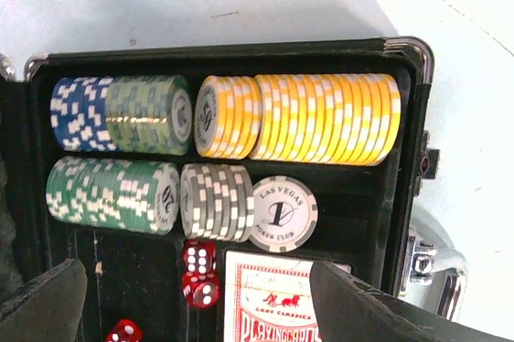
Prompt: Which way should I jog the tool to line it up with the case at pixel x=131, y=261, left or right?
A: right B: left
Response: B

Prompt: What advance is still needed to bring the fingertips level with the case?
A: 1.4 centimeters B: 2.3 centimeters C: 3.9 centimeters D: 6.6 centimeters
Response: D

